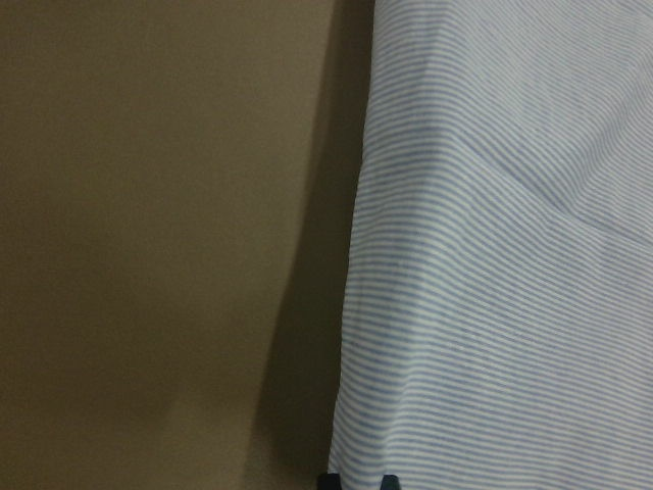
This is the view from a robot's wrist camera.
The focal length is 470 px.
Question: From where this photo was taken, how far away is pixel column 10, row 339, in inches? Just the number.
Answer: 5.5

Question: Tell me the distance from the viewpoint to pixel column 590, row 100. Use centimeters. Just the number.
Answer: 20.1

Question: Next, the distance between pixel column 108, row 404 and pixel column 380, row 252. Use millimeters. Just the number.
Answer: 97

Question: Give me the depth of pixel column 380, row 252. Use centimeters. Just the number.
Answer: 15.1

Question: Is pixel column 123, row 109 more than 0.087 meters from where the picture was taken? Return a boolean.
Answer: True

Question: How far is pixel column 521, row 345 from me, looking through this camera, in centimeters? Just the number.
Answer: 18.4

